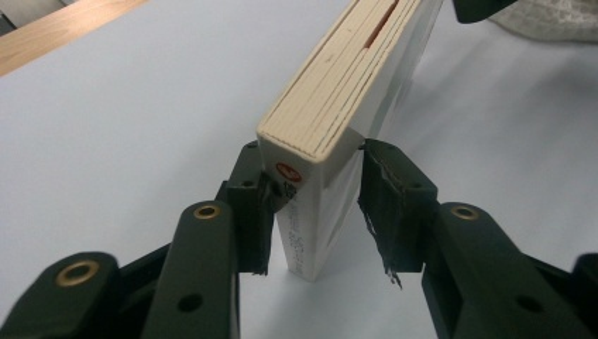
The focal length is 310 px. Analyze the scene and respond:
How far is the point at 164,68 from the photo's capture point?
258mm

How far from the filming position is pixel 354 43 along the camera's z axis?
0.093m

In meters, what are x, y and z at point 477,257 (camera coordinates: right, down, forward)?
(0.036, 0.018, 0.061)

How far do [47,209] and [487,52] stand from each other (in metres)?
0.353

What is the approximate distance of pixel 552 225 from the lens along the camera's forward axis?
18.4 cm

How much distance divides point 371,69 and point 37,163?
24.2 cm

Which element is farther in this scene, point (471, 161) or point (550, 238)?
point (471, 161)

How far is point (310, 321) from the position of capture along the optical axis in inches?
6.34

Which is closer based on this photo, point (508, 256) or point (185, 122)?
point (508, 256)

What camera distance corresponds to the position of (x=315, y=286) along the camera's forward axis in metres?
0.170

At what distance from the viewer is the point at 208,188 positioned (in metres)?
0.201

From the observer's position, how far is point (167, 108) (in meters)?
0.236

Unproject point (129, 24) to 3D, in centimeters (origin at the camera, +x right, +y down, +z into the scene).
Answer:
(-16.2, -13.8, 29.0)

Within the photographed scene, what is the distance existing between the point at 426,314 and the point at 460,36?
23.8cm

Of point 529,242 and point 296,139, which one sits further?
point 529,242

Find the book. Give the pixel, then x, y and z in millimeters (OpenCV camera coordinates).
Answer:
(332, 134), at (8, -9, 76)

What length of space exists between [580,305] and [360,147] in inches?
2.62

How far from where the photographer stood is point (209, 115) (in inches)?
9.12
